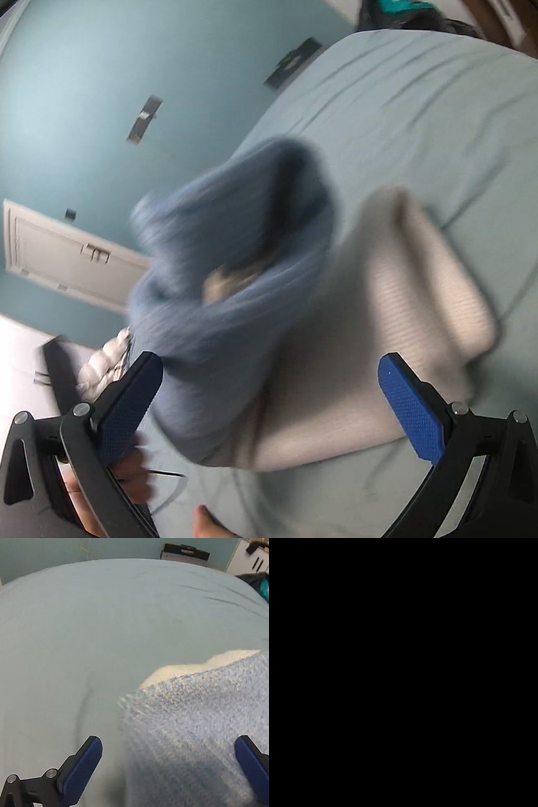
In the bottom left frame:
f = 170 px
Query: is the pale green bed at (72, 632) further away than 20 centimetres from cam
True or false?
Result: True
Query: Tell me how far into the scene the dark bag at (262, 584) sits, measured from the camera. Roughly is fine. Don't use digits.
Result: Seventy-nine centimetres
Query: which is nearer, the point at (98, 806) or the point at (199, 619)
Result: The point at (98, 806)
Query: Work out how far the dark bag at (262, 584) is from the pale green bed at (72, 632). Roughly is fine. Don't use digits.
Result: One hundred twenty-eight centimetres
